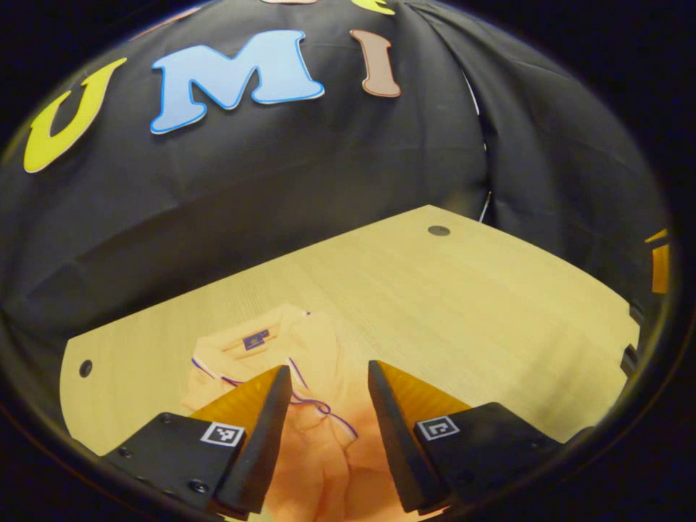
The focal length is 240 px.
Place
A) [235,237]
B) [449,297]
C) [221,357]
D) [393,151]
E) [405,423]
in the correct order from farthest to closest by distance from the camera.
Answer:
1. [393,151]
2. [235,237]
3. [449,297]
4. [221,357]
5. [405,423]

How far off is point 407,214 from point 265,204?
39.4 cm

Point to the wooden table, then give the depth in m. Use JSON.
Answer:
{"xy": [475, 304], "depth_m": 0.316}

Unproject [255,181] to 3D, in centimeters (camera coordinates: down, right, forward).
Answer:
(-19.0, -18.9, 43.0)

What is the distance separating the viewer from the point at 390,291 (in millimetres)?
374

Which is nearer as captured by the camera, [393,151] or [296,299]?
[296,299]

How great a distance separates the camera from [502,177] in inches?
24.01

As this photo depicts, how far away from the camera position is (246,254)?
479 millimetres

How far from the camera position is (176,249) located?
0.385 meters

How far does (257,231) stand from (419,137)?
0.555 m

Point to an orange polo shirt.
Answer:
(325, 450)

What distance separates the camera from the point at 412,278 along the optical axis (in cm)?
39.8

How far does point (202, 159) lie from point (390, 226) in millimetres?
470

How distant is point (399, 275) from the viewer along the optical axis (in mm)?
408

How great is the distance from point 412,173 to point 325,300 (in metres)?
0.508

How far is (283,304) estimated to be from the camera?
36.1cm

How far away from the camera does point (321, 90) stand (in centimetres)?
41.3

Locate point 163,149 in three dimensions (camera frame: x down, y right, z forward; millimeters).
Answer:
(-257, -355, 298)
